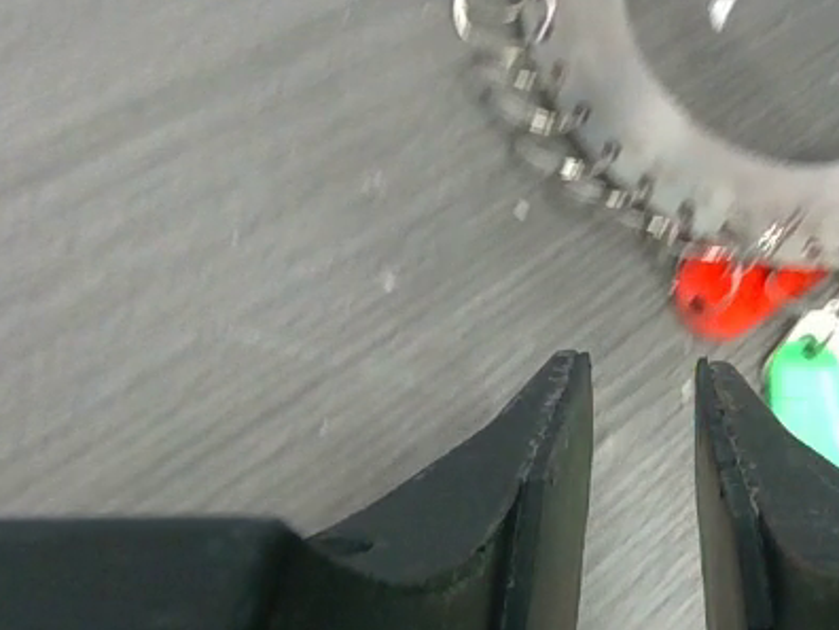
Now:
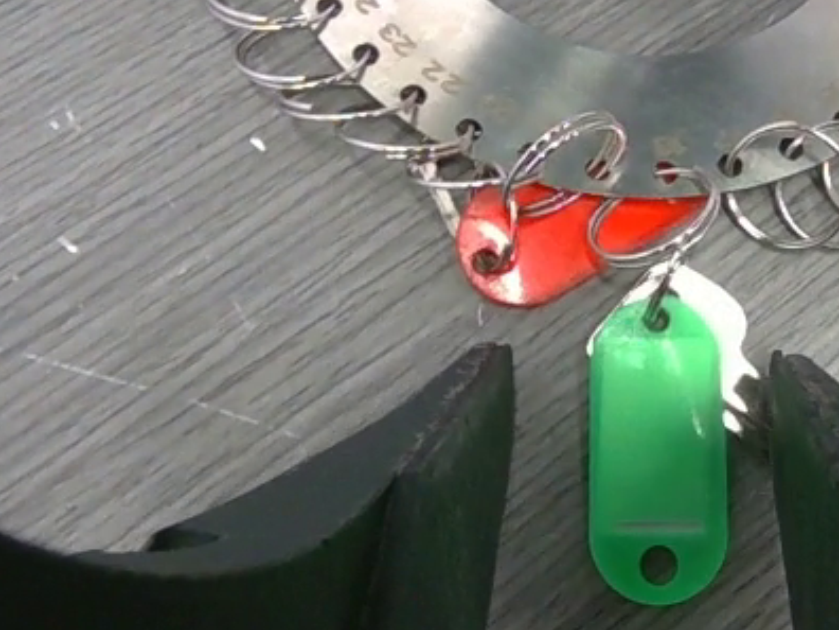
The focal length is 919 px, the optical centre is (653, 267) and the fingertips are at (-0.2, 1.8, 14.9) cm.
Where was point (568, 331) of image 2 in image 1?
[745, 358]
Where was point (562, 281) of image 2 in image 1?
[742, 323]
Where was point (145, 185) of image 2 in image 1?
[440, 237]
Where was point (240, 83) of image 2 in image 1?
[505, 162]
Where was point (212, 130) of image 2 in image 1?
[487, 197]
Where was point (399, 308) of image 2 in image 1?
[632, 339]
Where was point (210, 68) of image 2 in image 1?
[480, 149]
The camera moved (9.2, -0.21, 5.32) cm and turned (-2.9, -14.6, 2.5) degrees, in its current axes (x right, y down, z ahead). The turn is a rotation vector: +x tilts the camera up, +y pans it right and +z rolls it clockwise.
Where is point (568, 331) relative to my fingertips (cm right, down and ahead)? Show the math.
Match in image 1: (745, 358)
Lens distortion: small
Without the rotation = (745, 358) rotated by (2.9, 14.6, -2.5) degrees = (996, 305)
Disparity in x = 996 − 568 = 428 px
Pixels from centre = 996 − 653 = 343 px
Depth = (focal length × move right − pixels from centre × move ahead) / disparity = (919 × 9.2 − 343 × 5.32) / 428 = (8454.8 − 1824.76) / 428 = 6630.04 / 428 = 15.5 cm
Right of the camera = (x − centre x) × depth / focal length = (568 − 653) × 15.5 / 919 = -1.4 cm
Down from the camera = (y − centre y) × depth / focal length = (331 − 267) × 15.5 / 919 = 1.1 cm
Offset = (right, down, depth) − fingertips = (-1.4, 1.1, 15.5) − (-0.2, 1.8, 14.9) = (-1.2, -0.7, 0.6) cm
Between the fingers? maybe
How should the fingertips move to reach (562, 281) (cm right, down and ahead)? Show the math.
Match in image 1: (742, 323)
Lens distortion: small
Without the rotation = (742, 323) rotated by (2.9, 14.6, -2.5) degrees = (991, 269)
Disparity in x = 991 − 562 = 429 px
Pixels from centre = 991 − 653 = 338 px
Depth = (focal length × move right − pixels from centre × move ahead) / disparity = (919 × 9.2 − 338 × 5.32) / 429 = (8454.8 − 1798.16) / 429 = 6656.64 / 429 = 15.5 cm
Right of the camera = (x − centre x) × depth / focal length = (562 − 653) × 15.5 / 919 = -1.5 cm
Down from the camera = (y − centre y) × depth / focal length = (281 − 267) × 15.5 / 919 = 0.2 cm
Offset = (right, down, depth) − fingertips = (-1.5, 0.2, 15.5) − (-0.2, 1.8, 14.9) = (-1.3, -1.6, 0.6) cm
Between the fingers? no
